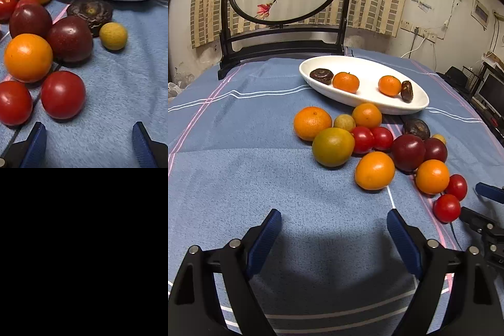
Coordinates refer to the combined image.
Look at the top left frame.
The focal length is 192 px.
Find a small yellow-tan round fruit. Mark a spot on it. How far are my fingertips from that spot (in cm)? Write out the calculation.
Where the fingertips would meet: pixel (91, 130), depth ≈ 12.9 cm
Small yellow-tan round fruit: pixel (112, 36), depth ≈ 16.4 cm
Forward = object depth - fingertip depth = 16.4 - 12.9 = 3.5 cm
Right of the fingertips ≈ 1.9 cm
Down from the fingertips ≈ -7.2 cm
Straight-line distance = √(forward² + right² + down²) = √(3.5² + 1.9² + (-7.2)²) = 8.2 cm
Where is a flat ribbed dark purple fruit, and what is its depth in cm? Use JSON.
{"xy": [90, 13], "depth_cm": 17.9}
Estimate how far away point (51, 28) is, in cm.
15.2
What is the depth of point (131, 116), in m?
0.139
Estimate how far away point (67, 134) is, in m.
0.127
